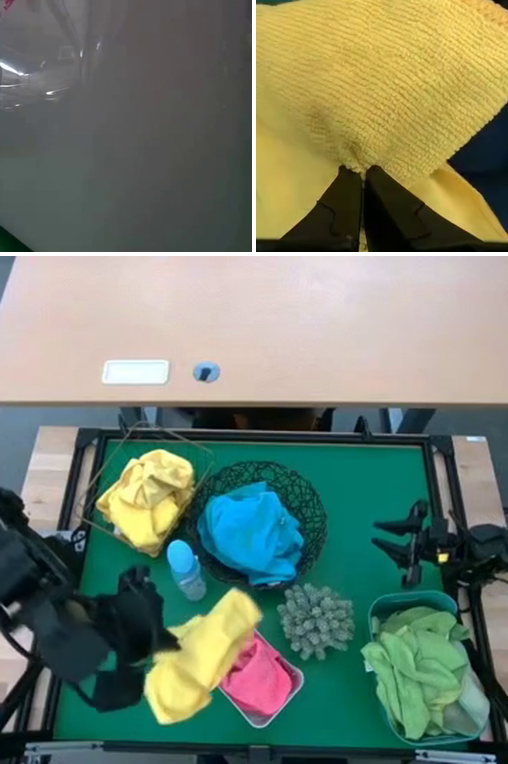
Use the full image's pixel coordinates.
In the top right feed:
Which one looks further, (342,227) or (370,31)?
(370,31)

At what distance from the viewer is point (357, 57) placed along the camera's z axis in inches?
4.62

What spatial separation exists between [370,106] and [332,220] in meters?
0.059

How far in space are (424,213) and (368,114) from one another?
5.3 cm

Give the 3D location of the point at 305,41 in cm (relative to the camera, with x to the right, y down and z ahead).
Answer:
(-3.2, -3.5, 12.0)

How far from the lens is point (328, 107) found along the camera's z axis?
11.5 cm

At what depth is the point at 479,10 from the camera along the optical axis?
0.386 feet

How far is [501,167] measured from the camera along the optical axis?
2.313 feet

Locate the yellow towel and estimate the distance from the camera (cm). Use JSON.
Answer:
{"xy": [355, 158], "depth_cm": 11.6}

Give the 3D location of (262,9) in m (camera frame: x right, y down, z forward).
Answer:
(-0.054, -0.053, 0.129)

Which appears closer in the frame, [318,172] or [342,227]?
[342,227]

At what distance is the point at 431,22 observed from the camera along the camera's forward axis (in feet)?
0.387

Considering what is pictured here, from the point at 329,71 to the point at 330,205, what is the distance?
0.203 ft

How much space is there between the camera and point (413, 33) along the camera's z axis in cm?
11.8

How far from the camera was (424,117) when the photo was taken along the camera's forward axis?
4.69 inches

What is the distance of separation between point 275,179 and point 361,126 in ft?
0.202

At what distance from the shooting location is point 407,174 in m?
0.121
